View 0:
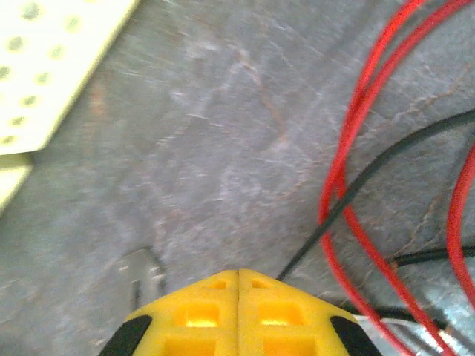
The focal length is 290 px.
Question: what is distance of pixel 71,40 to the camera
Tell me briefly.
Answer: Pixel 71,40 has a depth from the camera of 4.7in.

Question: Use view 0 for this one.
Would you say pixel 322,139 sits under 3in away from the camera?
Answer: no

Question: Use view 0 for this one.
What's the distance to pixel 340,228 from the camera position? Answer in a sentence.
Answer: Relative to the camera, pixel 340,228 sits at a depth of 4.1in.

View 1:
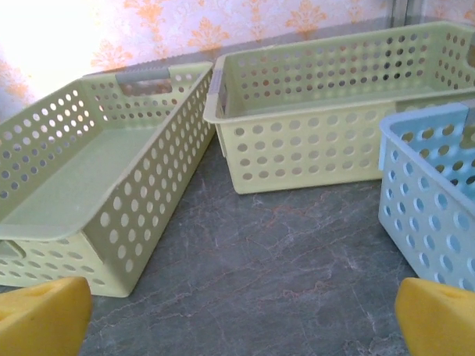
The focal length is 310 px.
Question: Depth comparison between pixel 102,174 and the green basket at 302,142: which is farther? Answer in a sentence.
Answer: Comparing how far pixel 102,174 and the green basket at 302,142 are from the camera, the farther is pixel 102,174.

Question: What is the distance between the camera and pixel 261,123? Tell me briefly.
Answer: Along the camera's viewing axis, pixel 261,123 is 9.5in out.

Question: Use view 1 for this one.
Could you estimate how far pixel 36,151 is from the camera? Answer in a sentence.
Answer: Relative to the camera, pixel 36,151 sits at a depth of 14.4in.

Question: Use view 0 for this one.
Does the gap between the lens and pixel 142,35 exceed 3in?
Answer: yes

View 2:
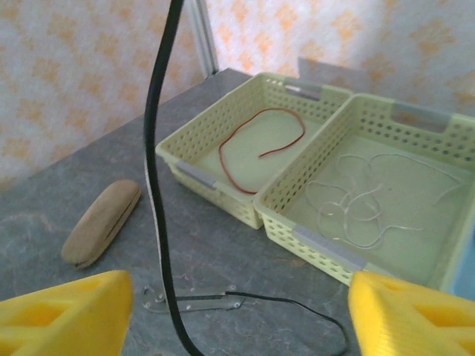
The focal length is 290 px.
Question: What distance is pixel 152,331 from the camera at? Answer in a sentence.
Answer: Relative to the camera, pixel 152,331 sits at a depth of 13.7in.

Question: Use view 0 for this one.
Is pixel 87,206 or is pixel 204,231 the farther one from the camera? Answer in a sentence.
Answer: Looking at pixel 87,206 and pixel 204,231, the one further back is pixel 87,206.

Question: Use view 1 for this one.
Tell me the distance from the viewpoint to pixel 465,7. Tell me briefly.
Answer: The distance from the camera to pixel 465,7 is 13.6in.

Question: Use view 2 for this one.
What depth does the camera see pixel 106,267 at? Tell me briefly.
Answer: In camera coordinates, pixel 106,267 has a depth of 16.6in.

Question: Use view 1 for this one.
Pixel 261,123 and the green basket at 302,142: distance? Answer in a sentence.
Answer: distance from pixel 261,123 to the green basket at 302,142 is roughly 1.5in

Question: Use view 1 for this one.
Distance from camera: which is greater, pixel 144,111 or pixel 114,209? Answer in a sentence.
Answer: Between pixel 144,111 and pixel 114,209, the one lying at greater depth is pixel 144,111.

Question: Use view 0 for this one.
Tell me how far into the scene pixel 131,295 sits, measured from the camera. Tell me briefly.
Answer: Pixel 131,295 has a depth from the camera of 6.2in.

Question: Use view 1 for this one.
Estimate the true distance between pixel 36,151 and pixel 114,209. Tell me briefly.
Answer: From pixel 36,151 to pixel 114,209 it is 9.5in.

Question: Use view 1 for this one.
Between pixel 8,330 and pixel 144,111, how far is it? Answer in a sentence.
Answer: A straight line from pixel 144,111 to pixel 8,330 would be 15.9in long.

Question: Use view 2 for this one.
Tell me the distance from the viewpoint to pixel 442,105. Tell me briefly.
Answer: Pixel 442,105 is at a depth of 18.5in.

